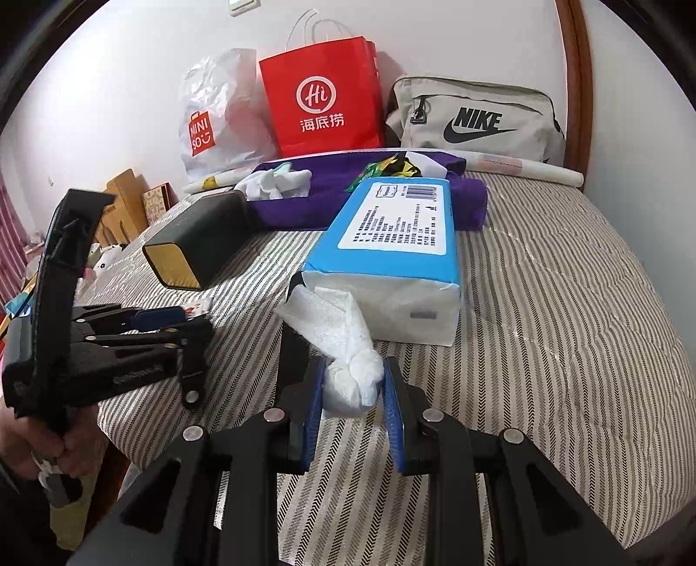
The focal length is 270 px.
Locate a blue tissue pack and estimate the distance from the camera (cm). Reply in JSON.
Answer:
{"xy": [391, 243], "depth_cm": 15.5}

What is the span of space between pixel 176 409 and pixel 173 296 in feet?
0.488

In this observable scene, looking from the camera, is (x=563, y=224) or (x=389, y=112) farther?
(x=389, y=112)

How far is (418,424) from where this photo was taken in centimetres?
7.4

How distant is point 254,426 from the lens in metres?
0.069

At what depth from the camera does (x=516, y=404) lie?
0.424 feet

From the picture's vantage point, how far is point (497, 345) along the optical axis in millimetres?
161

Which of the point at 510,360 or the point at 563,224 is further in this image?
the point at 563,224

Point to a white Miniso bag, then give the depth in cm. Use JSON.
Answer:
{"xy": [217, 117], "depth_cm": 42.9}

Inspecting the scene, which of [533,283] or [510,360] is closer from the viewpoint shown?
[510,360]

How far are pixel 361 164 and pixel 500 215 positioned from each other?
0.252 meters

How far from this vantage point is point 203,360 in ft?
0.553

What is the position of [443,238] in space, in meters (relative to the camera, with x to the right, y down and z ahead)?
(0.055, -0.035, 0.154)

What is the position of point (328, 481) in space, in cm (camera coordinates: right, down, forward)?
(-1.3, 9.8, 11.7)

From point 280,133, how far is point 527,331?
0.593 m

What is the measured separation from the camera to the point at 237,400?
6.19 inches

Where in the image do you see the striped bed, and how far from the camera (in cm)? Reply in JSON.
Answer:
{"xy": [565, 348], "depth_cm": 14.6}

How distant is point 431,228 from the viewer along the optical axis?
0.163m

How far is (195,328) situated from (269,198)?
0.209 m

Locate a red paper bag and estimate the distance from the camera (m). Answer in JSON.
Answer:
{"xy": [322, 96], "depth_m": 0.429}

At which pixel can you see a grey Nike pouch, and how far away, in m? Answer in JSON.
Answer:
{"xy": [474, 117], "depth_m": 0.371}

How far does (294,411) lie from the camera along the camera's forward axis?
3.12 inches
